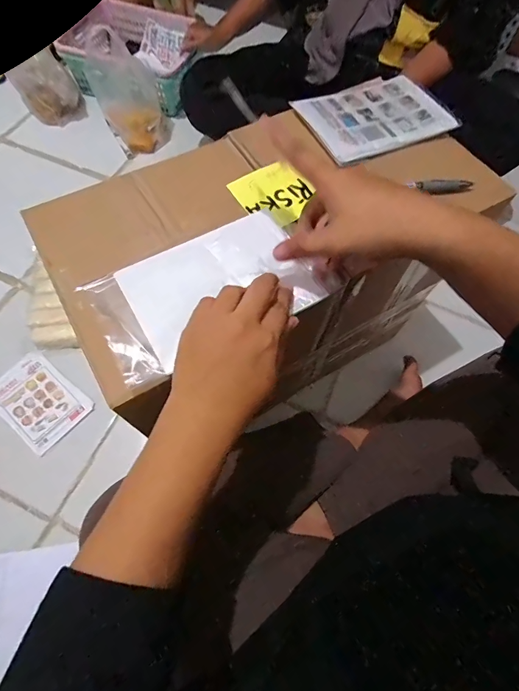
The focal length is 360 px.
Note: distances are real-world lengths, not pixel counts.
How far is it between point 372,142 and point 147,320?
300mm

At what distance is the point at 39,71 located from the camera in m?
0.793

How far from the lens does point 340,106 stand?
1.377ft

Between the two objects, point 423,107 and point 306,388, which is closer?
point 423,107

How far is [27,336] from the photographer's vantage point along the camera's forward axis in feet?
2.160

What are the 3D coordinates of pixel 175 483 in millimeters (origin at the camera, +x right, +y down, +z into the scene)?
(-50, 82, 216)

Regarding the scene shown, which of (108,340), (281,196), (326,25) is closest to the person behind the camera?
(108,340)

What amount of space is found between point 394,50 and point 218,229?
723mm

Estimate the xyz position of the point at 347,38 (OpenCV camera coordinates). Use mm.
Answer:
(176, -616, 730)

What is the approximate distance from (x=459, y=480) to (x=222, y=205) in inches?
16.45

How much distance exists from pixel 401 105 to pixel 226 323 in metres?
0.365

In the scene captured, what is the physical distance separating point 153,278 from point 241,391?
0.140 metres

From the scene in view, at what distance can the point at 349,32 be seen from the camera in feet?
2.373

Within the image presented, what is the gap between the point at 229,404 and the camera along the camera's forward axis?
23.4 centimetres

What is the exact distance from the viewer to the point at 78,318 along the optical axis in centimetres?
29.5

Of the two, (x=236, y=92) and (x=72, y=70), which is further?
(x=72, y=70)

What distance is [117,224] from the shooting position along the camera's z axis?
353 millimetres

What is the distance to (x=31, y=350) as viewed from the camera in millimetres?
645

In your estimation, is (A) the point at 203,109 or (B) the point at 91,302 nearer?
(B) the point at 91,302

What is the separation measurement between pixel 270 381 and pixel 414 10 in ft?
2.931

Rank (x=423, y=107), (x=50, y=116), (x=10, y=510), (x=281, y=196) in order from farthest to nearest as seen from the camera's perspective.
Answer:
(x=50, y=116) > (x=10, y=510) > (x=423, y=107) > (x=281, y=196)

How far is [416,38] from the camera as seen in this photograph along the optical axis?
0.739m

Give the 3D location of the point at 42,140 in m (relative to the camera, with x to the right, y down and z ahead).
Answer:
(-0.529, -0.500, 0.886)
